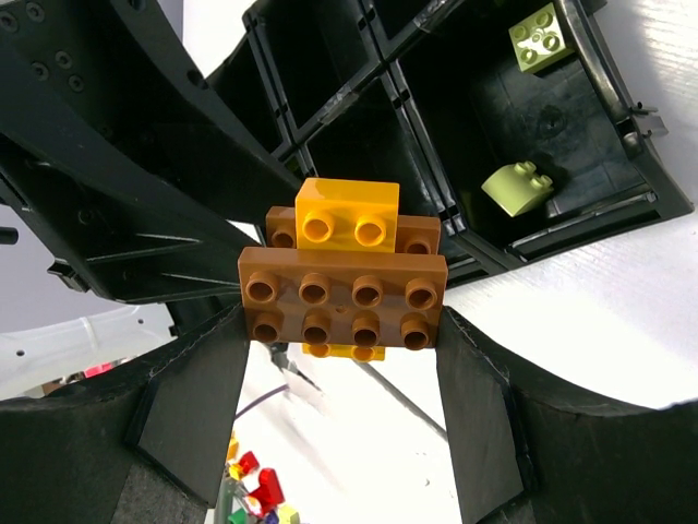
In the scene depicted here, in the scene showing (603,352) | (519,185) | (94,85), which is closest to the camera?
(94,85)

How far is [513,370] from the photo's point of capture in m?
0.09

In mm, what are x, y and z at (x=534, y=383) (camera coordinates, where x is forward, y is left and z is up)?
(80, -33, -23)

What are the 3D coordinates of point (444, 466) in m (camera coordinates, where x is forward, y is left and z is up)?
(0.463, -0.095, -0.225)

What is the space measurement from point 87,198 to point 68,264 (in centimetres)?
3.0

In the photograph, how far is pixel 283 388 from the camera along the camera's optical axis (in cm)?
68.0

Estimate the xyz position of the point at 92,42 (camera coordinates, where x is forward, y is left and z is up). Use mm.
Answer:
(150, 94, 77)

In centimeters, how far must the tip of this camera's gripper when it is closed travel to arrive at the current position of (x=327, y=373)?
45.1

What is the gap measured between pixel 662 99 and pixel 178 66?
0.911 ft

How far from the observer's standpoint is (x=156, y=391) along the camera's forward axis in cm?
7.9

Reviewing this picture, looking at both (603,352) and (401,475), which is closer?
(603,352)

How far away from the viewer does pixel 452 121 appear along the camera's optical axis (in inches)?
12.61

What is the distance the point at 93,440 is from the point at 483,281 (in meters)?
0.35

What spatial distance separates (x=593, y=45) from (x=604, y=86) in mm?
22

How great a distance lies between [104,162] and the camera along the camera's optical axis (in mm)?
134

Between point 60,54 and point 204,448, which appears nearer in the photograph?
point 204,448

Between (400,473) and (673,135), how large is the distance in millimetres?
449

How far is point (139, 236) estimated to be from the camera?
0.513ft

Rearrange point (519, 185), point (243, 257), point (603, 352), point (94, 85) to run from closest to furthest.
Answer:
point (243, 257) → point (94, 85) → point (519, 185) → point (603, 352)

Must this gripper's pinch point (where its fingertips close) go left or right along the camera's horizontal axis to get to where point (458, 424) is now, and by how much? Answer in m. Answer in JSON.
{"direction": "right", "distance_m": 0.032}

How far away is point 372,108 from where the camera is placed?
0.36 metres

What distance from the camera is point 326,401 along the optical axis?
599 mm

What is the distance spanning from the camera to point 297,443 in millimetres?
695

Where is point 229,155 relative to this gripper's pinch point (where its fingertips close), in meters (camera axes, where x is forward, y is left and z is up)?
(0.021, 0.046, 0.060)

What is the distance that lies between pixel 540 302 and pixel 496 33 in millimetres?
210

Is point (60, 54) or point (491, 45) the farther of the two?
point (491, 45)

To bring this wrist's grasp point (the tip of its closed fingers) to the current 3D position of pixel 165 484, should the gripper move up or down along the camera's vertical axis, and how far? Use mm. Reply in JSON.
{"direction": "down", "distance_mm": 26}
